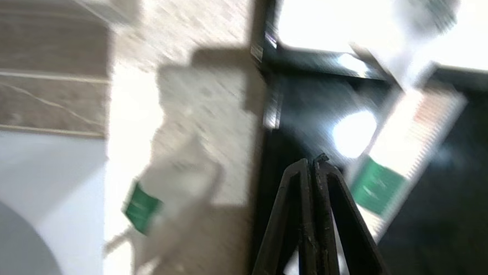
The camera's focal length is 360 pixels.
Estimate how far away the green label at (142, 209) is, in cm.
21.9
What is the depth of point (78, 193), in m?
0.475
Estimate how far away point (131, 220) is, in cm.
21.7
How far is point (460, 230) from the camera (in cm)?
23.0
